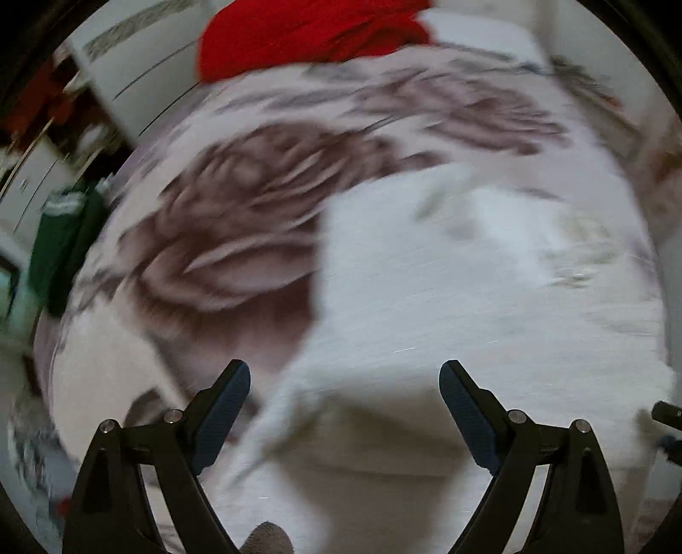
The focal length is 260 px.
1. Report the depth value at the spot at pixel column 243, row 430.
20.0 centimeters
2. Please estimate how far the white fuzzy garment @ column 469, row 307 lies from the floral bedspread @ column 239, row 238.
27.0 centimeters
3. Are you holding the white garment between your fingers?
No, my fingers are empty.
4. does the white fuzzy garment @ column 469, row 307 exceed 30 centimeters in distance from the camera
nope
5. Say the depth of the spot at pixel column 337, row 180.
32.8 centimeters
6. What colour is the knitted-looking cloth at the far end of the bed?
The cloth at the far end of the bed is bright red.
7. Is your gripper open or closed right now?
It is open.
